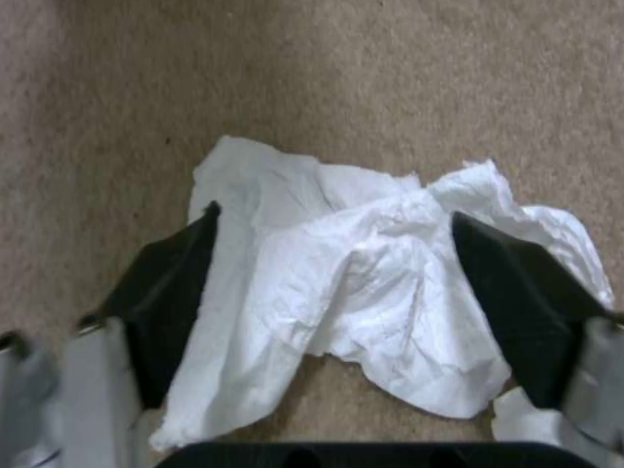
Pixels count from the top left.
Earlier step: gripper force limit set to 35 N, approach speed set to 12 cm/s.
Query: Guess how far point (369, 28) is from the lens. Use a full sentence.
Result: The z-distance from the camera to point (369, 28) is 0.20 metres.
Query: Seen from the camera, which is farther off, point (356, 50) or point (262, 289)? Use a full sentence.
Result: Seen from the camera, of point (356, 50) and point (262, 289) the further one is point (356, 50).
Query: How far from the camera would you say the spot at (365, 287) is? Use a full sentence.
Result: The distance from the camera to the spot at (365, 287) is 0.14 metres.
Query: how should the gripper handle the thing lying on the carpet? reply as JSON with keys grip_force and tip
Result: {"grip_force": "light", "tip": "pinch a raised fold and lift slowly so it doesn't tear"}
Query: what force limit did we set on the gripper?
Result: The gripper force limit was set to 35 N.
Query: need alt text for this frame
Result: A gripper with black fingertips reaches down over crumpled white paper on a brown carpet.
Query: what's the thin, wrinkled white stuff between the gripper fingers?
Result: It looks like crumpled tissue or paper towel.
